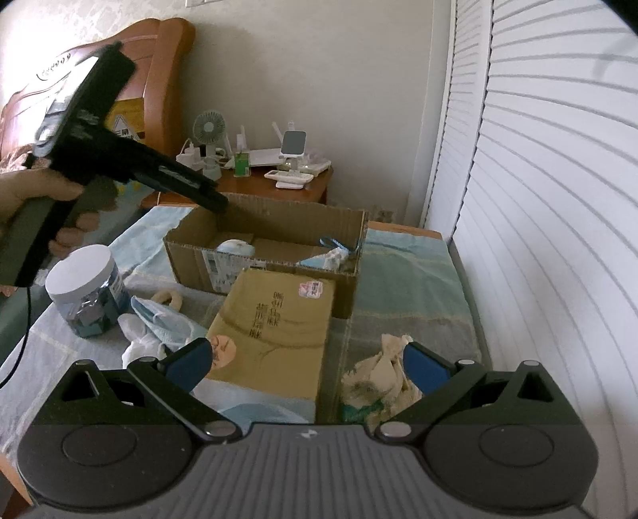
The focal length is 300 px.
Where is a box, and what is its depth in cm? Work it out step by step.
Pixel: (273, 316)
Endpoints: (212, 324), (325, 342)
Apparent size = √((325 - 212)² + (342 - 324)²) = 114 px
True size ≈ 9.1 cm
Depth = focal length × true size / apparent size = 300 × 9.1 / 114 = 23.9 cm
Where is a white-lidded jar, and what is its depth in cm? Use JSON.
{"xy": [85, 285], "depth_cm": 24.8}
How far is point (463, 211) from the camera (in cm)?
45.2
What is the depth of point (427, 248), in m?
0.434
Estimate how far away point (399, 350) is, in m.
0.231
